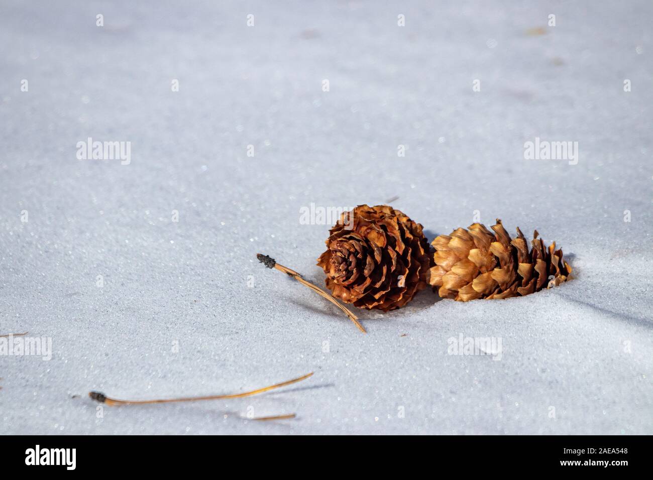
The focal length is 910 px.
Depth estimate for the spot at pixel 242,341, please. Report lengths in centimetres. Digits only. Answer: 27.9
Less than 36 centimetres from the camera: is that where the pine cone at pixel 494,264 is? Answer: yes
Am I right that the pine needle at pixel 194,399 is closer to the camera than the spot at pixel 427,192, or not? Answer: yes
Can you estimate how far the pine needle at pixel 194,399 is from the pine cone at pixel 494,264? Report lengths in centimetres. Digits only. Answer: 10.0
